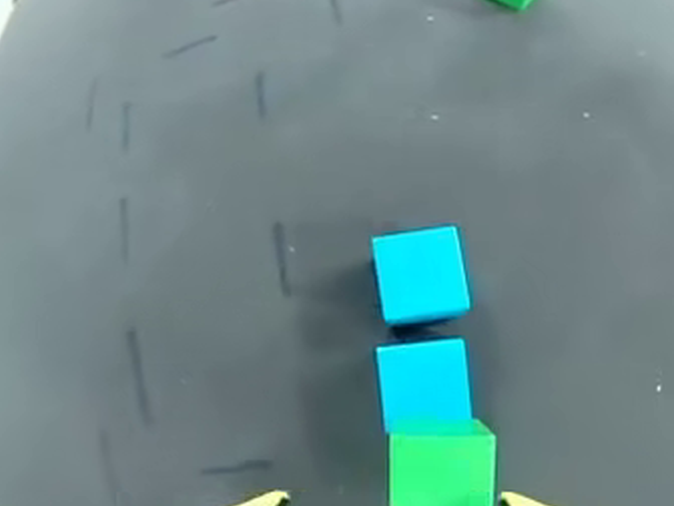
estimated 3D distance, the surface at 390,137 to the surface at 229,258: 9.0 centimeters.
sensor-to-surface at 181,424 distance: 17.5 centimeters.
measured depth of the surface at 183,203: 20.0 centimeters.
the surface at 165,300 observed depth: 19.0 centimeters.
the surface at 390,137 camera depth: 18.9 centimeters.
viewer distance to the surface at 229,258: 18.9 centimeters.
